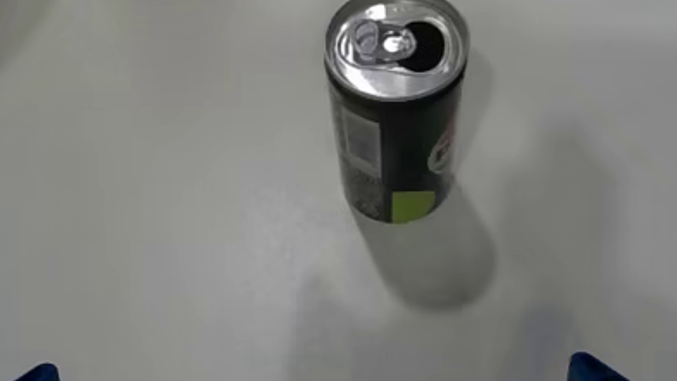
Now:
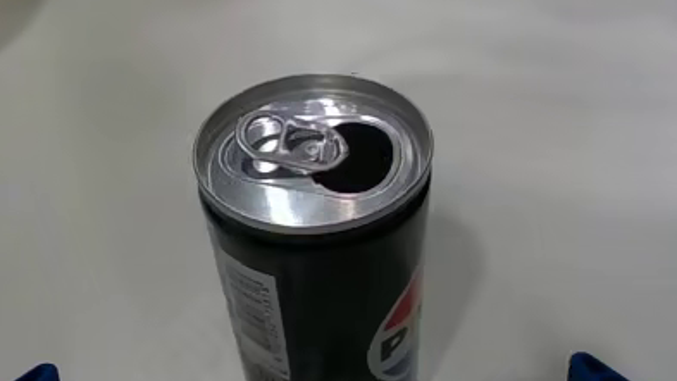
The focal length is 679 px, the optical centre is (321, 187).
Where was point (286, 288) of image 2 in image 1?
[384, 129]
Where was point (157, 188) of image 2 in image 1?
[243, 40]
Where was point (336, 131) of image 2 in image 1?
[409, 30]
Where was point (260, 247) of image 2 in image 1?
[372, 107]
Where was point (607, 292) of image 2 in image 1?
[579, 100]
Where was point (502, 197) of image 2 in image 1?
[506, 30]
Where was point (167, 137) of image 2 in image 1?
out of view
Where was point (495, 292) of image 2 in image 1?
[501, 105]
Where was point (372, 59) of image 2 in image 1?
out of view
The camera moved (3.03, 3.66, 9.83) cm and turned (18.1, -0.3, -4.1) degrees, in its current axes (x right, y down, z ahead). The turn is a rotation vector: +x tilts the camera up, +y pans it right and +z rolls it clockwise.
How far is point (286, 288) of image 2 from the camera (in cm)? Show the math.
In image 1: (384, 129)
Lens distortion: small
With the camera's turn undone = (384, 129) rotated by (-18.1, 0.3, 4.1) degrees = (385, 351)
Disparity in x = 385 − 286 = 99 px
Pixels from centre = 385 − 321 = 64 px
Depth = (focal length × move right − pixels from centre × move ahead) / disparity = (679 × 3.03 − 64 × 9.83) / 99 = (2057.37 − 629.12) / 99 = 1428.25 / 99 = 14.4 cm
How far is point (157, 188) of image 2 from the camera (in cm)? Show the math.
In image 1: (243, 40)
Lens distortion: small
With the camera's turn undone = (243, 40) rotated by (-18.1, 0.3, 4.1) degrees = (251, 252)
Disparity in x = 251 − 157 = 94 px
Pixels from centre = 251 − 321 = -70 px
Depth = (focal length × move right − pixels from centre × move ahead) / disparity = (679 × 3.03 − (-70) × 9.83) / 94 = (2057.37 − (-688.1)) / 94 = 2745.47 / 94 = 29.2 cm
